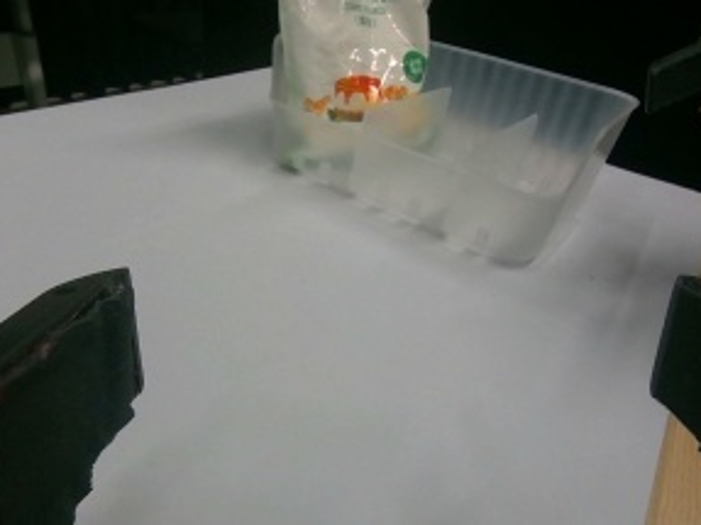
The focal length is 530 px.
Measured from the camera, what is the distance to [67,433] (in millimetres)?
70

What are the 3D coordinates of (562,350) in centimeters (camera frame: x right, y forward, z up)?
(10.9, 27.0, -4.5)

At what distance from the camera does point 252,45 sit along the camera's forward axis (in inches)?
57.18

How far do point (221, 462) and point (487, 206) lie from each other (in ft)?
0.691

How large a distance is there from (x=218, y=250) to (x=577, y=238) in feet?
0.825

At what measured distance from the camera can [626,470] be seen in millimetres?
210

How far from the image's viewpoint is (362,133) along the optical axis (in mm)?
345

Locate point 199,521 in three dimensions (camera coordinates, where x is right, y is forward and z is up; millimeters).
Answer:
(-49, 169, -84)

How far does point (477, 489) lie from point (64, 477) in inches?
6.31

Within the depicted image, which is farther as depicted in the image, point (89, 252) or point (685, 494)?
point (89, 252)

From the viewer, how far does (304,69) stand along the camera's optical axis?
0.392 meters

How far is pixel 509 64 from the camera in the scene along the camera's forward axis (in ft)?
1.347

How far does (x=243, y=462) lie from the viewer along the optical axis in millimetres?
190

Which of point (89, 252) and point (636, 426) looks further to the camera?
point (89, 252)

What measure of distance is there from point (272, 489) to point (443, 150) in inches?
13.68

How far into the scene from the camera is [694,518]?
0.653 feet

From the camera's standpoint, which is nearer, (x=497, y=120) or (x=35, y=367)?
(x=35, y=367)

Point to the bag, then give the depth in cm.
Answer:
[355, 54], 39.7 cm
